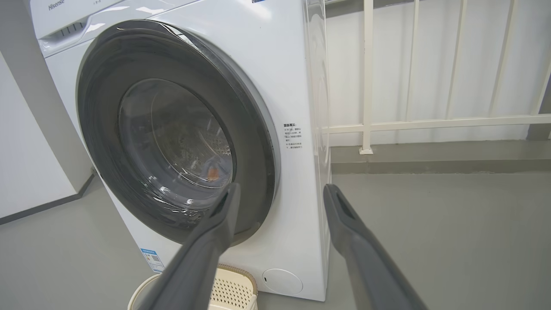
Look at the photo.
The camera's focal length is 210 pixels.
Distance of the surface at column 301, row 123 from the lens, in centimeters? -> That's 34.2 centimeters.
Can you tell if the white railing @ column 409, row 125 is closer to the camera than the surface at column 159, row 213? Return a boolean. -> false
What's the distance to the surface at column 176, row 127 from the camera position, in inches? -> The surface at column 176, row 127 sits about 19.8 inches away.
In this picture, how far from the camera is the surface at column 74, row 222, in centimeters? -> Approximately 107.8 centimeters.
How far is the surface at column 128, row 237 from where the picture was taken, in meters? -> Its depth is about 0.889 meters.
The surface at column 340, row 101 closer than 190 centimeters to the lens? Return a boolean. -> true
